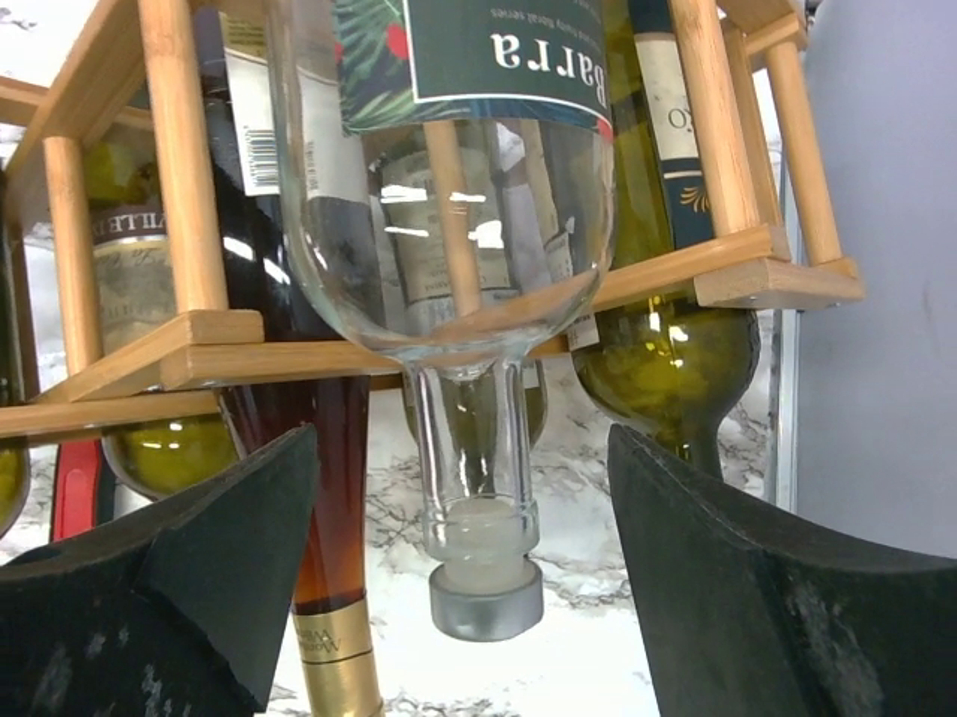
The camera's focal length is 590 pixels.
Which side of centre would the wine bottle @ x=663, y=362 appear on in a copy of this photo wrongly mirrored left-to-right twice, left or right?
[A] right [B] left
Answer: A
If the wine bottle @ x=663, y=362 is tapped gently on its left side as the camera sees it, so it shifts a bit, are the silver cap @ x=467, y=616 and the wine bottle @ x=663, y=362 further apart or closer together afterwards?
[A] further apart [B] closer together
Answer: A
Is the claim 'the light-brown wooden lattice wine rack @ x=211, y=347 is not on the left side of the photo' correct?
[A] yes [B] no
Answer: B
